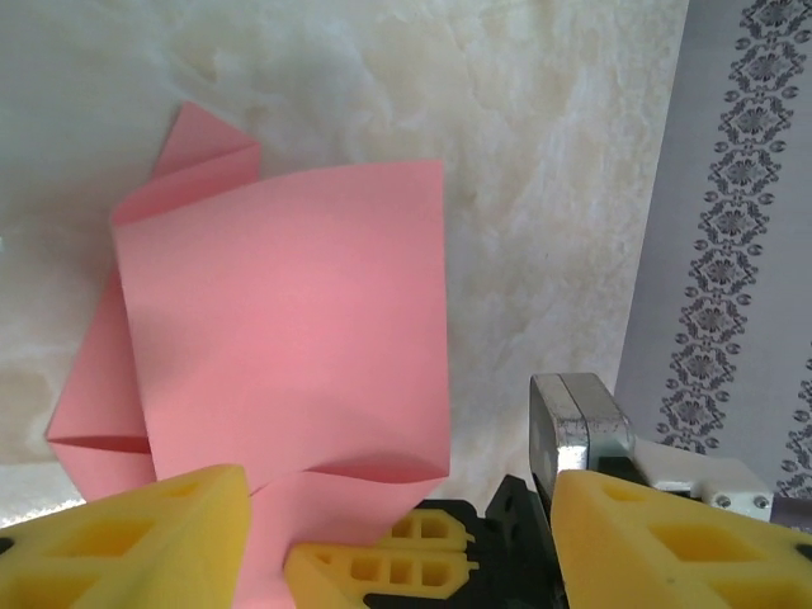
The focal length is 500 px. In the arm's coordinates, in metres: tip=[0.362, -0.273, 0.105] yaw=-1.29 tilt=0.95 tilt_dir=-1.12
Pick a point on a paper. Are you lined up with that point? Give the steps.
Paper: at (267, 336)
Spot straight below the gripper: (212, 398)
Gap right in the picture ≈ 0.013 m
Gap up in the picture ≈ 0.015 m
Picture right, in the arm's axes = (cos(yaw), sin(yaw)) = (cos(-1.29), sin(-1.29)) = (0.277, -0.961)
Picture up, in the arm's axes = (-sin(yaw), cos(yaw)) = (0.961, 0.277)
Move = gap right × picture right + gap up × picture up = 0.013 × (0.277, -0.961) + 0.015 × (0.961, 0.277) = (0.018, -0.008) m
Goal = tip + move = (0.362, -0.273) + (0.018, -0.008) = (0.380, -0.281) m
Length of the move = √(0.018² + (-0.008)²) = 0.01970 m
Lined up (within 0.02 m)? 0.01970 < 0.02, so yes
